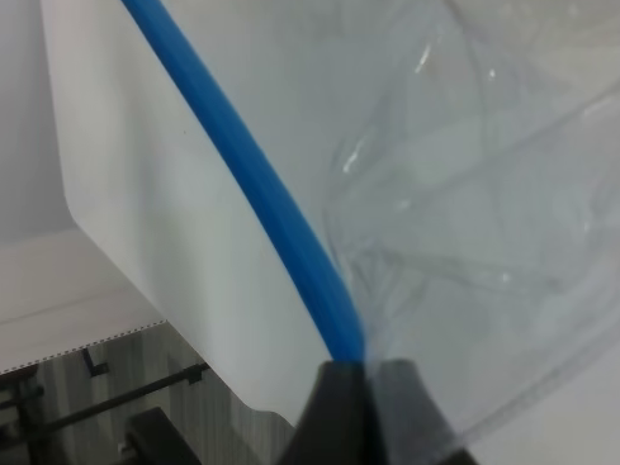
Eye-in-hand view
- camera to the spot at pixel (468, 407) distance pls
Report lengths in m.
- 0.317 m.
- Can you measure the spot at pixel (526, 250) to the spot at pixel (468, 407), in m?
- 0.077 m.
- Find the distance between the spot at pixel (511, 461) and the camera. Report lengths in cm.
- 30.6 cm.
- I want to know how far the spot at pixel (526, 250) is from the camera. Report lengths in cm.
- 28.0 cm.
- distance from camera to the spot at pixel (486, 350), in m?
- 0.304 m.
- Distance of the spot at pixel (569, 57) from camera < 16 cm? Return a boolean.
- False
